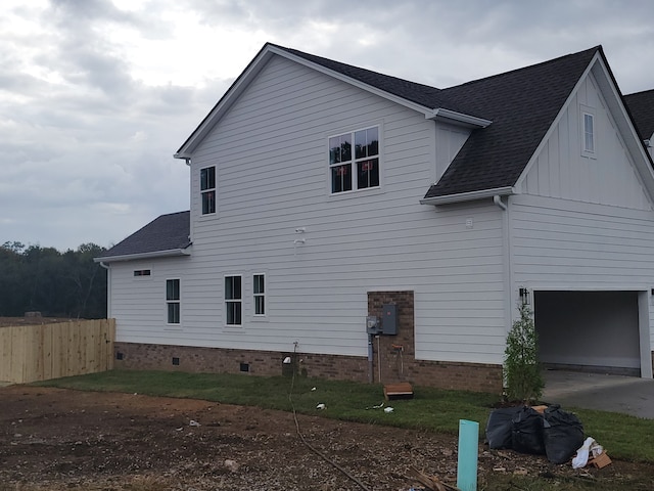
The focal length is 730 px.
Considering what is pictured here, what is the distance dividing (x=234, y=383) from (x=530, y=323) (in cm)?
766

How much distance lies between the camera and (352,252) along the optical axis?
53.5 ft

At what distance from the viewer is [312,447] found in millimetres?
10172

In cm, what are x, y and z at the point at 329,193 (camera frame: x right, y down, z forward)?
(6, -120, 1686)

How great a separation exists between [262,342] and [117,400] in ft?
12.6

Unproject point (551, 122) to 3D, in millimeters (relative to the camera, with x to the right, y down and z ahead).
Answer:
(4386, -2408, 14188)

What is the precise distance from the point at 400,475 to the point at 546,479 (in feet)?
5.39

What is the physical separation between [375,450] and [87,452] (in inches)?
166

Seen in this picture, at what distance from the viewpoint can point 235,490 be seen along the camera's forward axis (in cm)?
809

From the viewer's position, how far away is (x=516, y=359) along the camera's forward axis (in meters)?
12.3

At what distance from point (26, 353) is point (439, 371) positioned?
13.1 meters

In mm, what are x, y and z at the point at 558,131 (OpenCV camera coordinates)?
(4760, -2343, 14922)

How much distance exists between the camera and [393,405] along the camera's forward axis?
12.9 m

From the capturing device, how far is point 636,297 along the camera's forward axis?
1745cm

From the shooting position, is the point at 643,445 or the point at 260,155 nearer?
the point at 643,445

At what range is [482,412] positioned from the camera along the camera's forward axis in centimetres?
1180

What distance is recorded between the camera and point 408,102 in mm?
14883

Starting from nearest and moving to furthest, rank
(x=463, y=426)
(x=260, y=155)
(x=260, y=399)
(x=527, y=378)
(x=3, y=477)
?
(x=463, y=426) → (x=3, y=477) → (x=527, y=378) → (x=260, y=399) → (x=260, y=155)

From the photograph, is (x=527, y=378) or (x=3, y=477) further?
(x=527, y=378)

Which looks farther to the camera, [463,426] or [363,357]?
[363,357]

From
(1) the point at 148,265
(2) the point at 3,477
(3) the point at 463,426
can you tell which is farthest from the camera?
(1) the point at 148,265

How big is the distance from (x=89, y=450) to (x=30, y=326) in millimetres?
11958

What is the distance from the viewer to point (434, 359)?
565 inches
